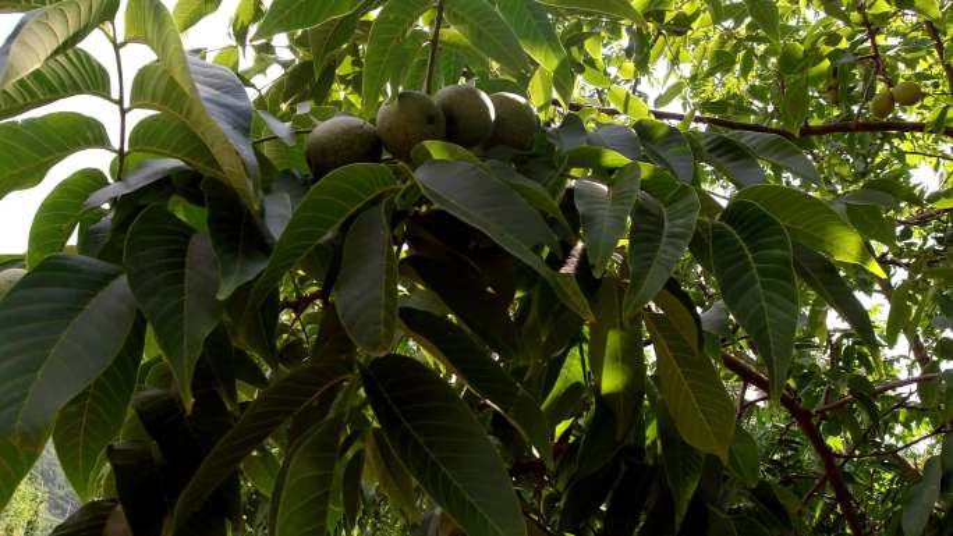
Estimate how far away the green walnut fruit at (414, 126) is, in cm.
113.4
